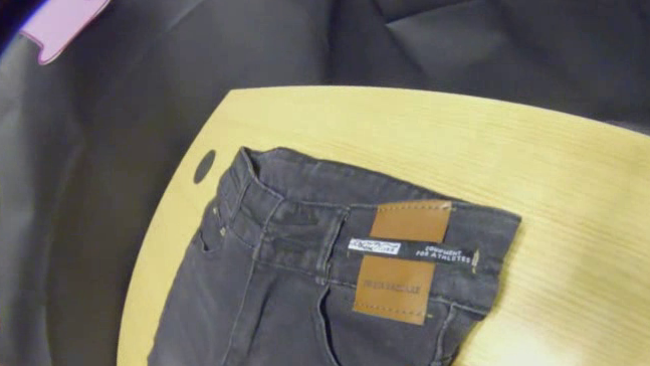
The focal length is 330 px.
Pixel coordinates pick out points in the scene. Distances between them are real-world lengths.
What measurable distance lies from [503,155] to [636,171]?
73 millimetres

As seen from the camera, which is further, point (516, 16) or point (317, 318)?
point (516, 16)

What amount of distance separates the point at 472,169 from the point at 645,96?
0.837m

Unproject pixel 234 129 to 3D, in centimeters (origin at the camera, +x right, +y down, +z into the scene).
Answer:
(-12.8, -8.6, 43.0)

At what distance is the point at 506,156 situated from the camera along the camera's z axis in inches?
5.91

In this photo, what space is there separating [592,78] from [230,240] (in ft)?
2.827

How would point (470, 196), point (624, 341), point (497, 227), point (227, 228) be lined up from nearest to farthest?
point (624, 341)
point (497, 227)
point (470, 196)
point (227, 228)

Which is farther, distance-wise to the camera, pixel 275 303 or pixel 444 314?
pixel 275 303

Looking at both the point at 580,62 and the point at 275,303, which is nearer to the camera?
the point at 275,303

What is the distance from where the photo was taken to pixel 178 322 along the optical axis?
11.54 inches

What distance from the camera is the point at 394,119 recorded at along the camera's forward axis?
0.221m

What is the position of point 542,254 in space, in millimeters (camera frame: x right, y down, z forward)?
(94, 33, 113)

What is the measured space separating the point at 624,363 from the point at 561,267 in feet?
0.190

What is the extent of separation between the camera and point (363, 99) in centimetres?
26.0

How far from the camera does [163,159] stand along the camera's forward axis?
551 mm

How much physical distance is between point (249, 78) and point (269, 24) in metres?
0.129

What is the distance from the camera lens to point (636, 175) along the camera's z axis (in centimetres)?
9.9

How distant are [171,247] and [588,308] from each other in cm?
45.8

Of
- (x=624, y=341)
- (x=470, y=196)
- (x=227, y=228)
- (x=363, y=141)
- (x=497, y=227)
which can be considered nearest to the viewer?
(x=624, y=341)

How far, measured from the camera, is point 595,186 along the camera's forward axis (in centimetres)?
11.1

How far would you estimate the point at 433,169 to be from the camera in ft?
0.578

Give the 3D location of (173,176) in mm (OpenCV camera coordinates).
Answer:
(-296, -28, 572)

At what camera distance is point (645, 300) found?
7.1cm
